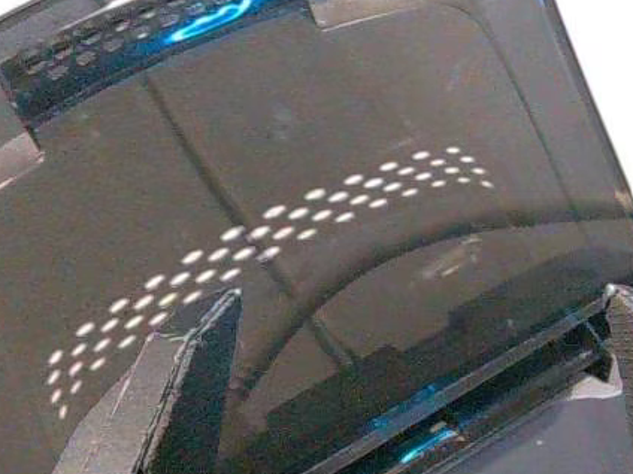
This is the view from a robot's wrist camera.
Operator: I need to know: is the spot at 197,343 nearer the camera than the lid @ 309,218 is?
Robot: yes
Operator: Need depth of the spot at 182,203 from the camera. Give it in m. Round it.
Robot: It's about 0.30 metres away.
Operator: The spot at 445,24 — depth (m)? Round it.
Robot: The camera is 0.32 metres from the spot at 445,24.
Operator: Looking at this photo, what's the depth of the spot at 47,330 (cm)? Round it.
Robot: Estimated at 29 centimetres.
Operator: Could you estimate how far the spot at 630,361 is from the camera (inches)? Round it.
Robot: Close to 4 inches.
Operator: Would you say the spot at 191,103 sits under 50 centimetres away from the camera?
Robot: yes
